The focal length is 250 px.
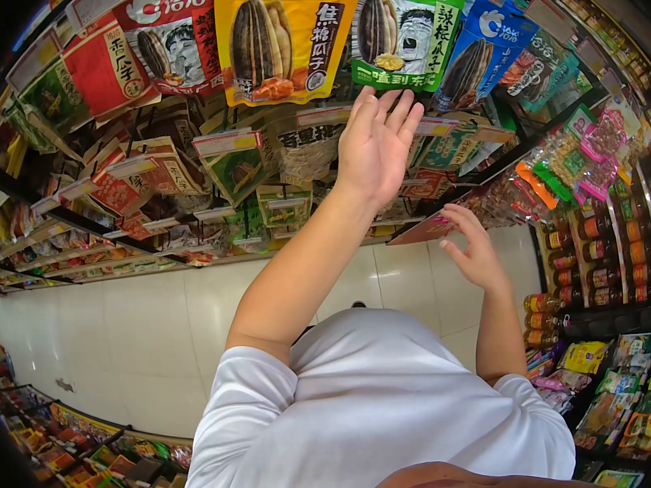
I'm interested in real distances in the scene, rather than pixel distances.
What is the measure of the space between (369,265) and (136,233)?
1.309 m

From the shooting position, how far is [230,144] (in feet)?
0.986

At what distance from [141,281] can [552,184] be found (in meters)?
2.542

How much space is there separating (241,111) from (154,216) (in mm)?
538

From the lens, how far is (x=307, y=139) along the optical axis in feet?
1.424

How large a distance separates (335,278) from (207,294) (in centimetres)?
124.6

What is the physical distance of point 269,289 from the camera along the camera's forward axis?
287mm

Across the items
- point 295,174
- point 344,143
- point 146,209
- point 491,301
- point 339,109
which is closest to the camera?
point 344,143

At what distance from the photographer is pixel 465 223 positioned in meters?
0.377

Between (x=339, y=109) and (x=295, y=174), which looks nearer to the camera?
(x=339, y=109)

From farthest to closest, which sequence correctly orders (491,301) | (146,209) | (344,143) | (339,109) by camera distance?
1. (146,209)
2. (491,301)
3. (339,109)
4. (344,143)

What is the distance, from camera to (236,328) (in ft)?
0.960

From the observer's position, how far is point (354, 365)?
0.292 metres

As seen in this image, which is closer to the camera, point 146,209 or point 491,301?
point 491,301

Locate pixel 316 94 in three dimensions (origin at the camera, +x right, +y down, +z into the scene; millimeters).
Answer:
(-15, -202, 296)

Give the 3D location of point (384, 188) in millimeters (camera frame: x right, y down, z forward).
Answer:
(65, -61, 268)

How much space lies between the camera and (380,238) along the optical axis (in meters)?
1.469

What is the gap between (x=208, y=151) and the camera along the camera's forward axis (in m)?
0.302

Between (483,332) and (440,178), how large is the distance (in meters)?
0.554

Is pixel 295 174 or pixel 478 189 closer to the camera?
pixel 295 174

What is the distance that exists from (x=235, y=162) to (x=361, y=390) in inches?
15.66

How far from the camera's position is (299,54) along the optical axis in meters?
0.224

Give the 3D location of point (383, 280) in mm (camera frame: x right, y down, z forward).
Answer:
(362, 231, 1530)
